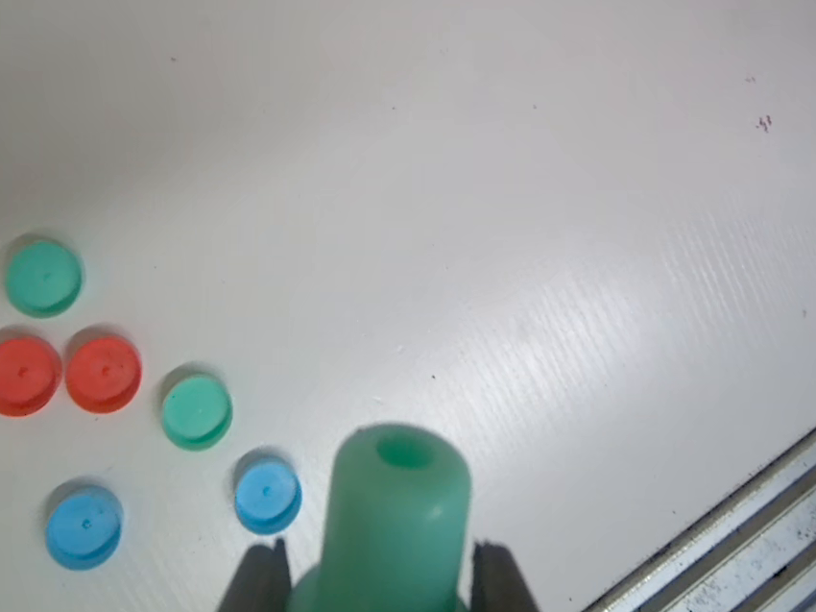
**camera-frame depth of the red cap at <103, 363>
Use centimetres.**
24.1 centimetres

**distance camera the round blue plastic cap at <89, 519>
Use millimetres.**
240 millimetres

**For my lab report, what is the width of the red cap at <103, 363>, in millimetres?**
27 millimetres

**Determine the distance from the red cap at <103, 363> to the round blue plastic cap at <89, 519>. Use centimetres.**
5.5 centimetres

